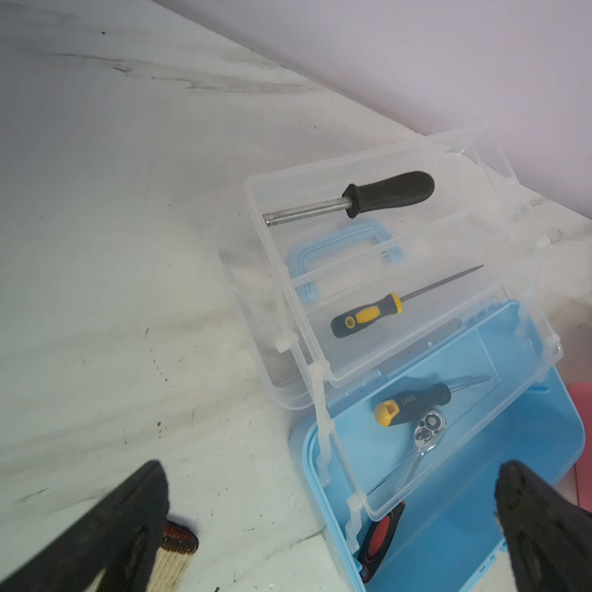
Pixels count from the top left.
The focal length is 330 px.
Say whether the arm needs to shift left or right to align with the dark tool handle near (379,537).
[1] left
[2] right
2

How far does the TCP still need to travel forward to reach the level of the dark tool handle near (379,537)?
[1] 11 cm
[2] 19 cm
1

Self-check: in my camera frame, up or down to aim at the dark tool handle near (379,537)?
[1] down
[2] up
1

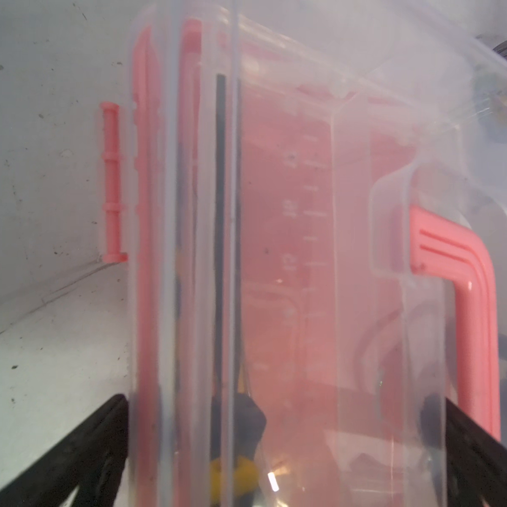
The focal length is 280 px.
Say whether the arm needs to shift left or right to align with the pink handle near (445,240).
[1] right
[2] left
1

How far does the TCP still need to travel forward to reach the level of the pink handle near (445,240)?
2 cm

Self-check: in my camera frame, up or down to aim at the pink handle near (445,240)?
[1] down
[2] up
2

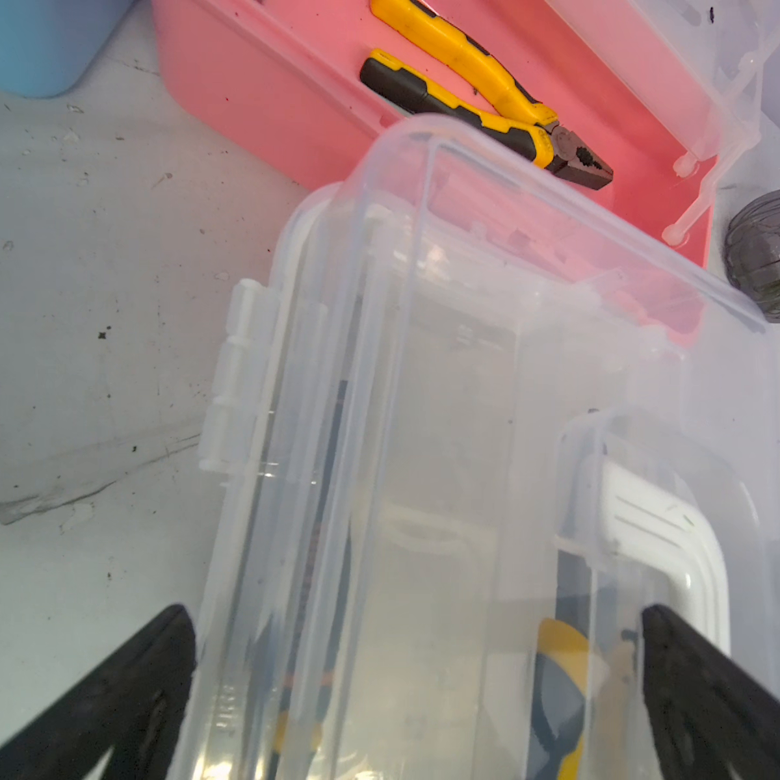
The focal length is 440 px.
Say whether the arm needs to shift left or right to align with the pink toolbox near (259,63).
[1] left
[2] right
1

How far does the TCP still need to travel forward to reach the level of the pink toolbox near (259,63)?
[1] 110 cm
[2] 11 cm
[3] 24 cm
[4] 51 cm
2

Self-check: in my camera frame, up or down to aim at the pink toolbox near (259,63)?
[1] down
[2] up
2

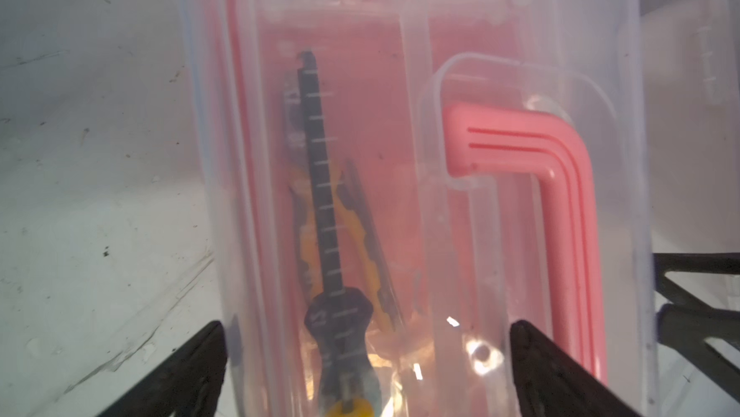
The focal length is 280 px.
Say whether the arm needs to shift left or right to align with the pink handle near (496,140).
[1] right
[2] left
1

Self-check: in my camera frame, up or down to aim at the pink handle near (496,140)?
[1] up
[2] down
1

